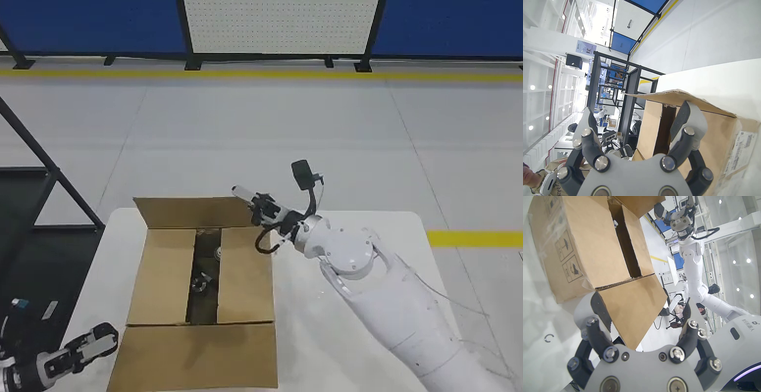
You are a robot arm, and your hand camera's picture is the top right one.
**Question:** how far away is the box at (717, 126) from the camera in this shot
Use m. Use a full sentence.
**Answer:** The box at (717, 126) has a depth from the camera of 0.138 m.

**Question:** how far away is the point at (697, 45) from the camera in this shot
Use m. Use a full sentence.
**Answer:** The point at (697, 45) has a depth from the camera of 1.103 m.

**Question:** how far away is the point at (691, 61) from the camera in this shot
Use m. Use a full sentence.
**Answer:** The point at (691, 61) has a depth from the camera of 1.149 m.

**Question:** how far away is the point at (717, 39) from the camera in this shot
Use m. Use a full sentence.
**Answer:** The point at (717, 39) has a depth from the camera of 0.870 m.

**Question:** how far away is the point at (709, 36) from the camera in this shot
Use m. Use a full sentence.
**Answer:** The point at (709, 36) has a depth from the camera of 0.957 m.

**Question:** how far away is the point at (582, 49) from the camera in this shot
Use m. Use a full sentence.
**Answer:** The point at (582, 49) has a depth from the camera of 3.074 m.

